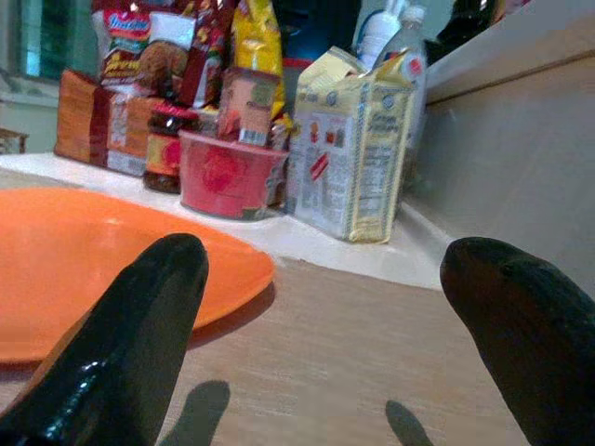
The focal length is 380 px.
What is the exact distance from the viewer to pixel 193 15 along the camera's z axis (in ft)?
1.608

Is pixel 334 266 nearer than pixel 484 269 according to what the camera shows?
No

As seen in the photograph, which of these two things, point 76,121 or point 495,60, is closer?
point 495,60

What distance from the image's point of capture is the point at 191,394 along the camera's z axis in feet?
0.481

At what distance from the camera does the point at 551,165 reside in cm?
26.3

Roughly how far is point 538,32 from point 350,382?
26.5 centimetres

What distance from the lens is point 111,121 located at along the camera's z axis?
522 mm

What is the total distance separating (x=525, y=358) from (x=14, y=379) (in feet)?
0.532

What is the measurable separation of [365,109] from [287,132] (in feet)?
0.494

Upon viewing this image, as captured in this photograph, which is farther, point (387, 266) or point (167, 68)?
point (167, 68)

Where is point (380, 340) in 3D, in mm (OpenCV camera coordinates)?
(50, 73, 223)

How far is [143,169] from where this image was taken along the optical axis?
0.534m

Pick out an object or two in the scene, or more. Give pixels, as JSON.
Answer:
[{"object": "plate", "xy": [84, 269]}]

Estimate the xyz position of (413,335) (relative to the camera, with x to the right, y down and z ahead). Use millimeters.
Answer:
(74, 74, 236)

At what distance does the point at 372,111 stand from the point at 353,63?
125 mm

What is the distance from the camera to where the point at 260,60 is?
50.3cm

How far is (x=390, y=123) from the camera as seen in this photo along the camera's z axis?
1.362 ft

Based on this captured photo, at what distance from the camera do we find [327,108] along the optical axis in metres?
0.433
